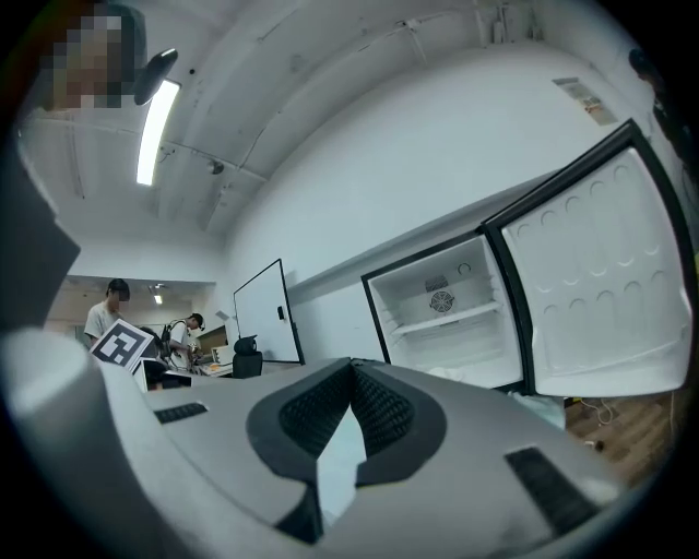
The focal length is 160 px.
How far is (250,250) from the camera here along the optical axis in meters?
1.996

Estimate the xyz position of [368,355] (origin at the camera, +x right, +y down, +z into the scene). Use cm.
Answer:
(13.2, 58.6, 117.3)

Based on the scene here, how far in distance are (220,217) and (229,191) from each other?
682 millimetres

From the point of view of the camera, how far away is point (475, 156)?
0.693m

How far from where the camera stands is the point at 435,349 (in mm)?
590

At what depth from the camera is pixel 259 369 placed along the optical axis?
3.616 ft

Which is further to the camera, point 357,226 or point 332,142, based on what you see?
point 332,142

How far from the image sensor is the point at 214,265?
2.504m

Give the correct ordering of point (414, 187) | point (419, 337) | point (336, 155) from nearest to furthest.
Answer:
point (419, 337) → point (414, 187) → point (336, 155)

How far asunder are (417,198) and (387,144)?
523 millimetres

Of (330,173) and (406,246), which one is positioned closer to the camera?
(406,246)

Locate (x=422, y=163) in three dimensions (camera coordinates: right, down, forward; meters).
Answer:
(0.447, -0.722, 0.870)

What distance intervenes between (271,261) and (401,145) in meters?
1.603

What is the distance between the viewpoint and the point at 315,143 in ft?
4.673

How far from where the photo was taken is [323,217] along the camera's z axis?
4.216ft

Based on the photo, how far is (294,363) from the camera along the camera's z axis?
1217mm

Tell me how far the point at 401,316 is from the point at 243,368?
4.664ft
